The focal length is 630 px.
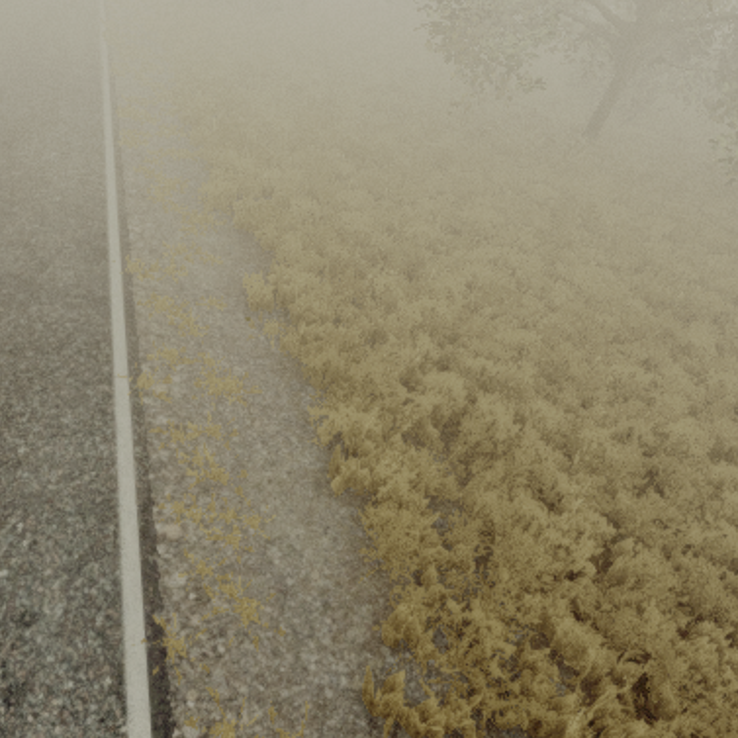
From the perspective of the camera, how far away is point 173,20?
22.0 meters

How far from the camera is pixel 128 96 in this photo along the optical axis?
15.0 meters

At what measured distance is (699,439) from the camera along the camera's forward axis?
934cm

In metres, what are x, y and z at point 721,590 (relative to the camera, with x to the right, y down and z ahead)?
(3.59, 2.21, 7.43)

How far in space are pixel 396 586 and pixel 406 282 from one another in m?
5.49

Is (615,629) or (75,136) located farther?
(75,136)

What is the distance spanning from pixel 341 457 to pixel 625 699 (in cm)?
344

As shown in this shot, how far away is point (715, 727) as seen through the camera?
20.2 feet

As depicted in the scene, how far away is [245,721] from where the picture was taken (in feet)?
17.4

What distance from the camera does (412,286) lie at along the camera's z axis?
1030cm

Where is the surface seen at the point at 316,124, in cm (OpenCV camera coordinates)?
(-140, -641, 1552)

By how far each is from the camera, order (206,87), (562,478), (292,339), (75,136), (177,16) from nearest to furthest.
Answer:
(562,478) < (292,339) < (75,136) < (206,87) < (177,16)

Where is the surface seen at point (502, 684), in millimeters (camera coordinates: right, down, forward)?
(1065, 2587, 5917)

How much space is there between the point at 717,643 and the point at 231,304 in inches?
273

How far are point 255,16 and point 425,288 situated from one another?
20.9 metres

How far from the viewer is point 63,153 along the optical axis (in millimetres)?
11343

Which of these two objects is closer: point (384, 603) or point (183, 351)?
point (384, 603)

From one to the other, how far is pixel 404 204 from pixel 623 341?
5169 mm

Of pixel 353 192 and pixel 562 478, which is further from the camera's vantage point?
pixel 353 192

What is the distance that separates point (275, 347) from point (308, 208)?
3.73 metres

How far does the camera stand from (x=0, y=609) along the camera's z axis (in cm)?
512

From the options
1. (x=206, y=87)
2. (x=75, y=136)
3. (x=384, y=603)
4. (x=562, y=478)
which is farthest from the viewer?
(x=206, y=87)

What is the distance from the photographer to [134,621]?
544 centimetres
